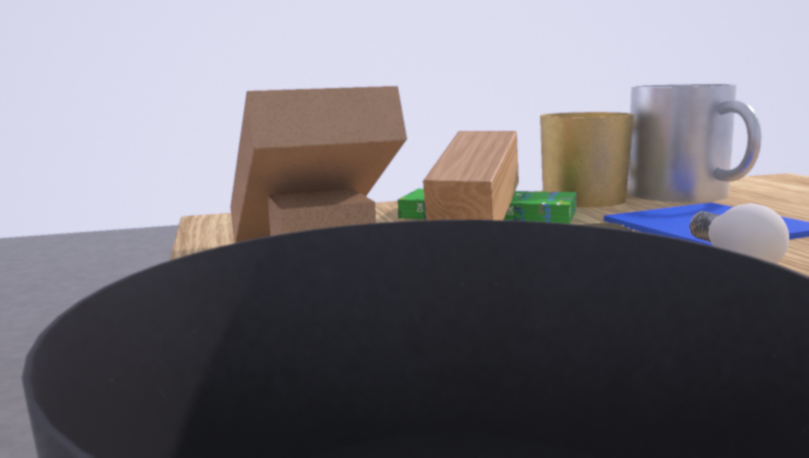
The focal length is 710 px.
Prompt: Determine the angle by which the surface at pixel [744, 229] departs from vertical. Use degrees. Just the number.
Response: 26

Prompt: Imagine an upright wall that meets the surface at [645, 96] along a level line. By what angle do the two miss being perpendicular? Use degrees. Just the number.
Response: 90

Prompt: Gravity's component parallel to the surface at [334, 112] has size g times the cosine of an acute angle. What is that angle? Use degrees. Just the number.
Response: 27

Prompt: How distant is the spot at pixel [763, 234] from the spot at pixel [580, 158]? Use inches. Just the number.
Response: 9

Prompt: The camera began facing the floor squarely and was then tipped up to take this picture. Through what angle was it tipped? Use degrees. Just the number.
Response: 78

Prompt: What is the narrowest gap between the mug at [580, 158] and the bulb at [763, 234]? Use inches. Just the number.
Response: 6

